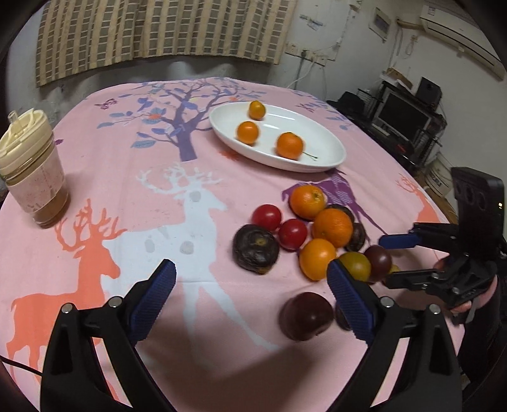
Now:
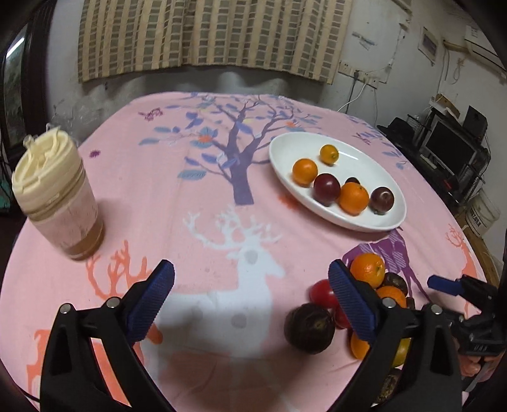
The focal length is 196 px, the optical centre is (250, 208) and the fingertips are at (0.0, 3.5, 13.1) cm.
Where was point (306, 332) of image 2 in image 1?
[249, 248]
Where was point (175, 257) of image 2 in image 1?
[130, 204]
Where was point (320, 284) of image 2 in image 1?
[258, 209]
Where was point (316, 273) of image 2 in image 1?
[256, 206]
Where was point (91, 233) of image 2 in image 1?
[59, 196]
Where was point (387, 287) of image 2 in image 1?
[329, 210]
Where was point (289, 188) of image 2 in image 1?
[229, 143]
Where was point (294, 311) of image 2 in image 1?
[236, 233]
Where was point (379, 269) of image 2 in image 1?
[317, 196]
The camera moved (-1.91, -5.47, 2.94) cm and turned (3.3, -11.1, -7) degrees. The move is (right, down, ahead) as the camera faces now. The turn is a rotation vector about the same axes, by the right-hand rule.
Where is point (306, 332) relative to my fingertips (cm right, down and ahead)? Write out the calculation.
In image 1: (249, 248)
Lens distortion: too large to triangulate
Depth: about 12.7 cm
Right of the camera: about 4.4 cm
Down from the camera: about 9.8 cm
Offset = (right, down, depth) - fingertips = (4.4, 9.8, 12.7) - (0.0, 3.5, 13.1) = (4.4, 6.3, -0.4) cm
If I closed now, would that point be between the fingertips? no
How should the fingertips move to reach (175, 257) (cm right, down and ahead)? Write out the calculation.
In image 1: (130, 204)
Lens distortion: too large to triangulate
Depth: about 17.7 cm
Right of the camera: about -7.4 cm
Down from the camera: about 4.8 cm
Offset = (right, down, depth) - fingertips = (-7.4, 4.8, 17.7) - (0.0, 3.5, 13.1) = (-7.4, 1.3, 4.6) cm
If I closed now, would that point be between the fingertips? no
